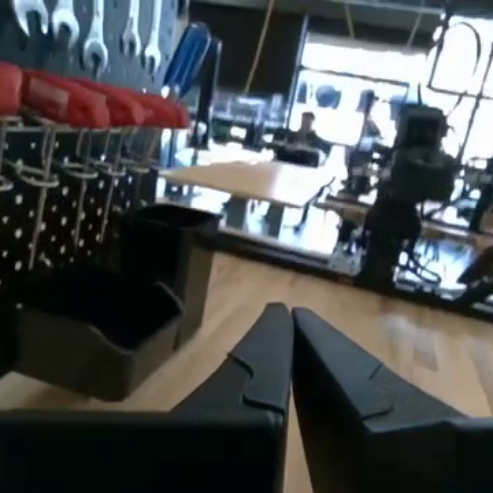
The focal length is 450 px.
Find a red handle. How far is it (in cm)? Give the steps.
Pixel: (60, 97)
Edges: (58, 121), (72, 81)
Size in the image = sqrt((72 - 58)^2 + (121 - 81)^2) = 42 px
True size ≈ 2.9 cm
Depth = focal length * true size / size in the image = 450 * 2.9 / 42 = 31.1 cm
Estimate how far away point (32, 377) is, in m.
0.35
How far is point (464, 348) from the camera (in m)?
0.58
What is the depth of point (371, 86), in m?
3.50
